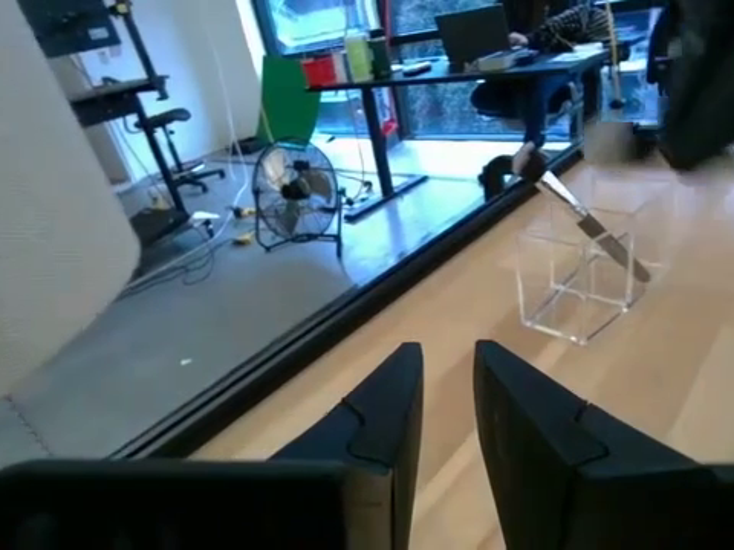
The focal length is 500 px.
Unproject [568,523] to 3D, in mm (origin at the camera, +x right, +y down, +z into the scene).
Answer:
(25, 30, 58)

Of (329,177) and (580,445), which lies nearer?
(580,445)

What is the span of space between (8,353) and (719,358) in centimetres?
35.0

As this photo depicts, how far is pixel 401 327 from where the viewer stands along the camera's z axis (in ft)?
1.306

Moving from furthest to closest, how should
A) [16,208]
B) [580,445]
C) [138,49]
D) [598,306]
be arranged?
[138,49] → [598,306] → [16,208] → [580,445]

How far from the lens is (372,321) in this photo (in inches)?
16.38

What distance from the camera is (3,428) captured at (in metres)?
1.848

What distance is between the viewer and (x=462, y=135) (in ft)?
12.135

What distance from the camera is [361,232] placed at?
2.764 meters

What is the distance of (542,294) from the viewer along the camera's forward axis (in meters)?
0.396

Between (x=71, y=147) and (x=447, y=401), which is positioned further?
(x=447, y=401)

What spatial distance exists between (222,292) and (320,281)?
503 mm

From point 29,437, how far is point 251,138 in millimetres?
3521

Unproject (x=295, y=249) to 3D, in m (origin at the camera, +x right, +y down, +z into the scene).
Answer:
(-0.381, -0.137, 2.735)

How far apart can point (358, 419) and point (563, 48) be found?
7.794 feet

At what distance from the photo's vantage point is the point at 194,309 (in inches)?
93.87

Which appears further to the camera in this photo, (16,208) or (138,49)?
(138,49)

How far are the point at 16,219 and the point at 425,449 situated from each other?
106 millimetres

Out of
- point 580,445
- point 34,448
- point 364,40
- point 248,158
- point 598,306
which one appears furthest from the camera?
point 248,158

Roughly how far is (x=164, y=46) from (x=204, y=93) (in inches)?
18.17

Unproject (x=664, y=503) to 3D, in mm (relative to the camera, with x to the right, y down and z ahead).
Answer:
(24, 19, 38)

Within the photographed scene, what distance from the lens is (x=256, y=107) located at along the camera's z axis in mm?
4808

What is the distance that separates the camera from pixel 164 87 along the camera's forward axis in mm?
2807
